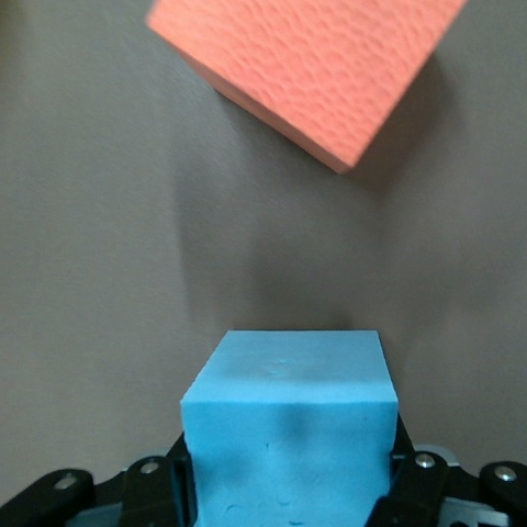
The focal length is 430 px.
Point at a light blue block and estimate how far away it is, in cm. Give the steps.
Position in the image: (291, 411)
Endpoints: (183, 428), (395, 428)
Apparent size = 395 - 183 = 212 px
Real size ~ 5.8 cm
Distance = focal length * real size / apparent size = 430 * 5.8 / 212 = 11.8 cm
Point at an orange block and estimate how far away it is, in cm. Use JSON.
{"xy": [322, 68], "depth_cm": 10.7}
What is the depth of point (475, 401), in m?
0.187
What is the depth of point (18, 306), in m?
0.177
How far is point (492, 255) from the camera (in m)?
0.174
